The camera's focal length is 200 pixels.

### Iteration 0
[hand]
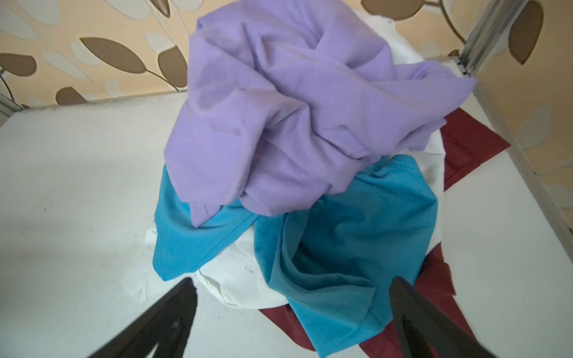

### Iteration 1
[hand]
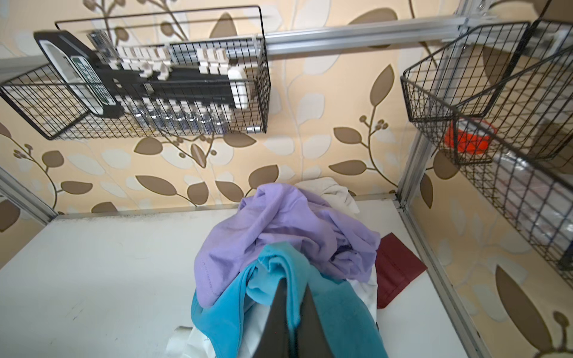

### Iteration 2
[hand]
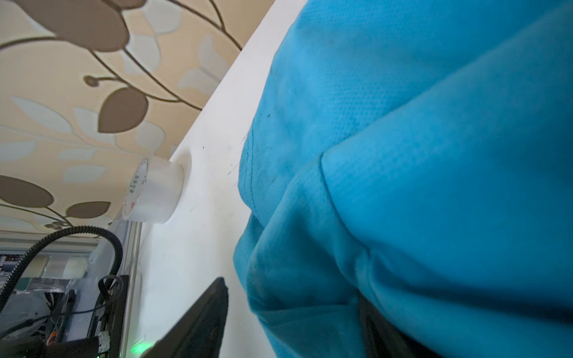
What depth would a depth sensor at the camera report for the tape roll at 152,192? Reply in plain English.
Roughly 26.6 centimetres.
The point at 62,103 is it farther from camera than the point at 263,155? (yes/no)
yes
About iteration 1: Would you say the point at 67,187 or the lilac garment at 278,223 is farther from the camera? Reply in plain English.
The point at 67,187 is farther.
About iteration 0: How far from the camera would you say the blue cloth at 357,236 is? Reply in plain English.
Depth: 16.5 centimetres.
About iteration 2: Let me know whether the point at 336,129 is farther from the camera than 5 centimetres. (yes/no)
yes
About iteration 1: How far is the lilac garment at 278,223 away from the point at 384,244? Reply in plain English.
The distance is about 30.2 centimetres.
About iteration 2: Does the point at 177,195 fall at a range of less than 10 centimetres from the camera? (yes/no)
no
